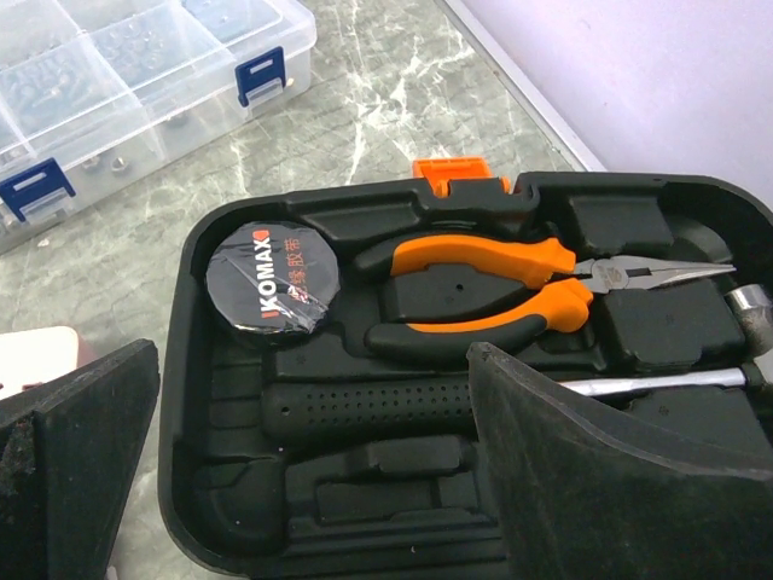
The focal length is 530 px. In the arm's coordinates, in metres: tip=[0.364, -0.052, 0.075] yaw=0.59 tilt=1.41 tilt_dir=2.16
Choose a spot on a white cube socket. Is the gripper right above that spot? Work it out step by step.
White cube socket: at (7, 363)
Spot straight below the gripper: (318, 405)
Offset right in the picture ≈ -0.114 m
Offset up in the picture ≈ 0.014 m
Picture right, in the arm's axes = (cos(yaw), sin(yaw)) = (cos(0.59), sin(0.59)) = (0.831, 0.556)
Picture up, in the arm's axes = (-sin(yaw), cos(yaw)) = (-0.556, 0.831)
Move = offset right · picture right + offset up · picture up = -0.114 · (0.831, 0.556) + 0.014 · (-0.556, 0.831) = (-0.103, -0.052) m
Goal = tip + move = (0.364, -0.052) + (-0.103, -0.052) = (0.261, -0.104) m
Length of the move = √((-0.103)² + (-0.052)²) = 0.115 m
Lined up (within 0.02 m)? 0.115 ≥ 0.02, so no
